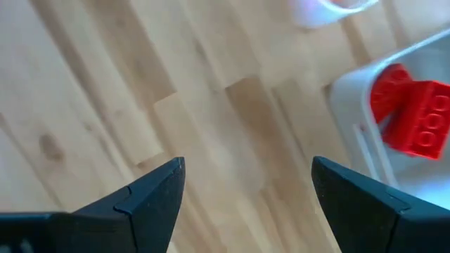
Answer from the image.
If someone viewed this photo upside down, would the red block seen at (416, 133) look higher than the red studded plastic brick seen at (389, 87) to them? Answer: yes
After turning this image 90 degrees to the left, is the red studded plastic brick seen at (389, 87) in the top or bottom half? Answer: top
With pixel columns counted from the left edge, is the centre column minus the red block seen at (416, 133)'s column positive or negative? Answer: negative
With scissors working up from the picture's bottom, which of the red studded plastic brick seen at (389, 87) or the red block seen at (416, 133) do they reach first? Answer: the red block
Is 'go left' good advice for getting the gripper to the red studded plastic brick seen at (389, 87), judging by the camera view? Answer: no
